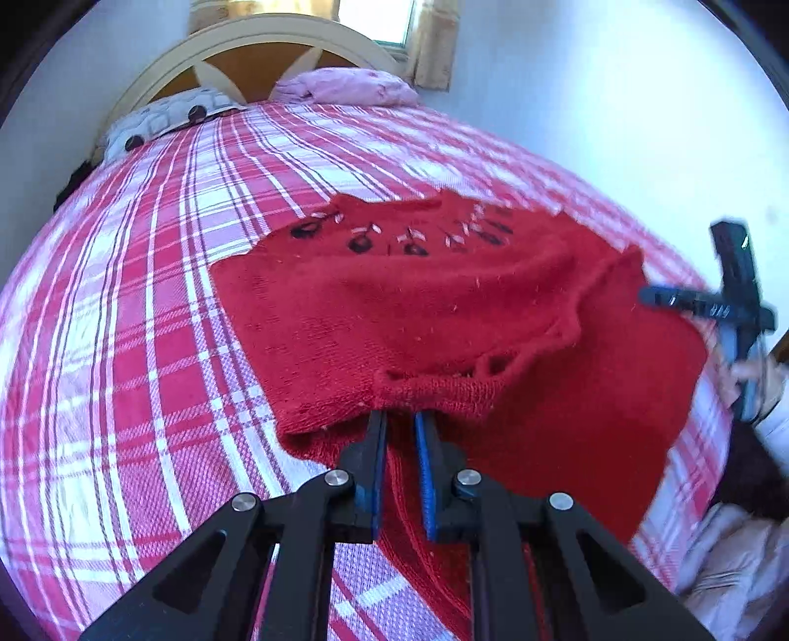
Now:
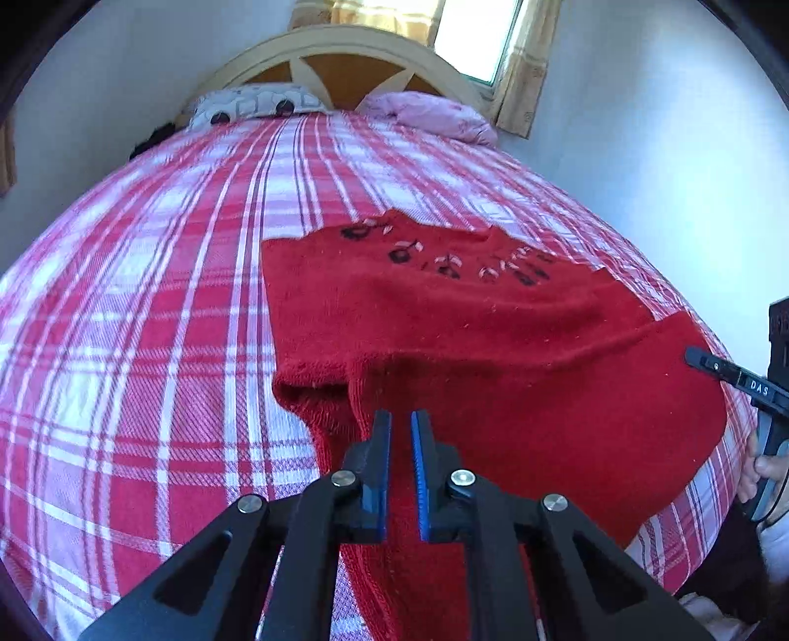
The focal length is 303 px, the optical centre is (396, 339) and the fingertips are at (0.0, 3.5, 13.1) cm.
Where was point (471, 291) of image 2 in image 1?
[446, 267]
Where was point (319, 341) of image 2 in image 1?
[310, 371]
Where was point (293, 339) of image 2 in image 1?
[280, 375]
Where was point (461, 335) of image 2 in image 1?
[453, 320]
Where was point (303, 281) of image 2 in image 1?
[267, 301]
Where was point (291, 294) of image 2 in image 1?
[259, 319]
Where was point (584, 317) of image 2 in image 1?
[561, 266]
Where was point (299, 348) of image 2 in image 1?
[291, 384]
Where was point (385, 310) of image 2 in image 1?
[366, 312]
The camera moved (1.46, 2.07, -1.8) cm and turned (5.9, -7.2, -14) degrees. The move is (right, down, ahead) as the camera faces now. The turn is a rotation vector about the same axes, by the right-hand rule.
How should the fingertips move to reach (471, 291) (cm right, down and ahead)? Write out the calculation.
Same point in image 1: (446, 267)
Lens distortion: small
Without the rotation = (446, 267) rotated by (-5.9, 7.2, 14) degrees = (497, 316)
Parallax in x = 497 - 471 = 26 px
Pixels from centre = 497 - 396 = 101 px
Depth = (focal length · move right - pixels from centre · move ahead) / parallax = (303 · 1.46 - 101 · (-1.8)) / 26 = (442.38 - (-181.8)) / 26 = 624.18 / 26 = 24.0 cm
Right of the camera ≈ 6.1 cm
Down from the camera ≈ -3.9 cm
Offset = (right, down, depth) - fingertips = (6.1, -3.9, 24.0) - (0.0, 3.5, 13.1) = (6.1, -7.4, 10.9) cm
Would closing now pinch that exact spot? no
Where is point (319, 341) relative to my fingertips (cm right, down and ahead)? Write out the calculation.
Same point in image 1: (310, 371)
Lens distortion: small
Without the rotation = (310, 371) rotated by (-5.9, 7.2, 14) degrees = (340, 384)
Parallax in y = 384 - 341 = 43 px
Pixels from centre = 384 - 339 = 45 px
Depth = (focal length · move down - pixels from centre · move ahead) / parallax = (303 · 2.07 - 45 · (-1.8)) / 43 = (627.21 - (-81)) / 43 = 708.21 / 43 = 16.5 cm
Right of the camera = (x - centre x) · depth / focal length = (319 - 396) · 16.5 / 303 = -4.2 cm
Down from the camera = (y - centre y) · depth / focal length = (341 - 339) · 16.5 / 303 = 0.1 cm
Offset = (right, down, depth) - fingertips = (-4.2, 0.1, 16.5) - (0.0, 3.5, 13.1) = (-4.2, -3.4, 3.4) cm
Would closing now pinch that exact spot? no
